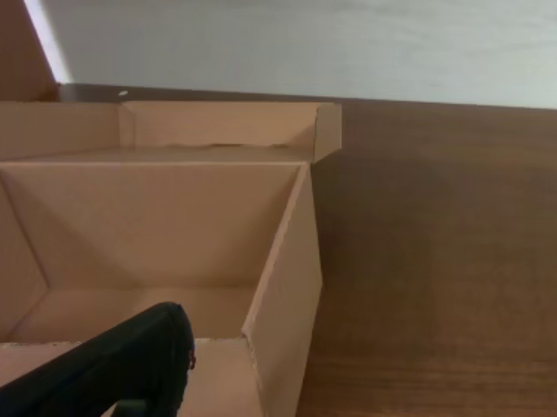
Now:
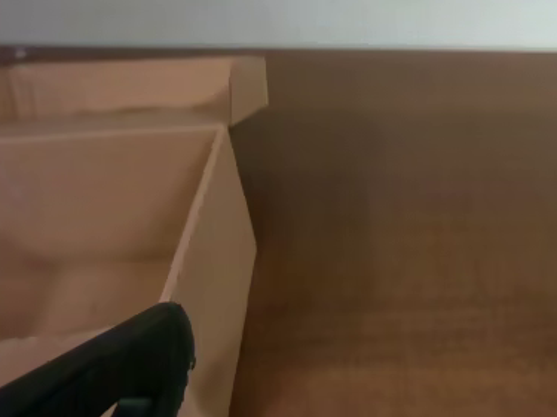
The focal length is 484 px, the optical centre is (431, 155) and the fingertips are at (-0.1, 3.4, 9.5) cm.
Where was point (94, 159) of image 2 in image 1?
[188, 184]
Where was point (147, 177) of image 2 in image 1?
[233, 206]
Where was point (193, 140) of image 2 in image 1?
[278, 174]
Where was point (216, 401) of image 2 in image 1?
out of view
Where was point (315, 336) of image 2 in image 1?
[376, 377]
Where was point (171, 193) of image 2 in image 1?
[252, 223]
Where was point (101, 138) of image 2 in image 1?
[197, 165]
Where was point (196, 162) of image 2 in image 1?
[279, 194]
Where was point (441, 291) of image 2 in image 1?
[503, 343]
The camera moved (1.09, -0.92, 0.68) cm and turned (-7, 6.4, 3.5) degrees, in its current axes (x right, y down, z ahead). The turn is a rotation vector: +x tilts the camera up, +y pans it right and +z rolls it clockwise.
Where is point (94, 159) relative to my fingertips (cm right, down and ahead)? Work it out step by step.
In image 1: (188, 184)
Lens distortion: small, but the parallax is too slight for a reliable depth
Depth by eye ≈ 27.4 cm
Right of the camera ≈ -19.3 cm
Down from the camera ≈ 0.2 cm
From the fingertips = (right, down, depth) − fingertips = (-19.3, 0.2, 27.4) − (-0.1, 3.4, 9.5) = (-19.2, -3.2, 17.9) cm
Would closing now pinch that exact spot? no
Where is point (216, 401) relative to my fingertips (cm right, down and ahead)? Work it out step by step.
In image 1: out of view, so can't triangulate
Depth by eye ≈ 22.2 cm
Right of the camera ≈ -10.0 cm
Down from the camera ≈ 11.4 cm
From the fingertips = (right, down, depth) − fingertips = (-10.0, 11.4, 22.2) − (-0.1, 3.4, 9.5) = (-9.9, 8.0, 12.7) cm
Would closing now pinch that exact spot? no
